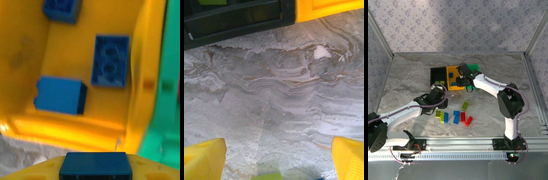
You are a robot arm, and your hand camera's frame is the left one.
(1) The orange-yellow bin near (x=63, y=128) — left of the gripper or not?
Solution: yes
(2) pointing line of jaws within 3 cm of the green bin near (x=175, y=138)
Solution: no
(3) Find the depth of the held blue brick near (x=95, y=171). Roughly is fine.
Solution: approximately 7 cm
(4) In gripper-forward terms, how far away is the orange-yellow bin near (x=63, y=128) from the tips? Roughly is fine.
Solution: approximately 4 cm
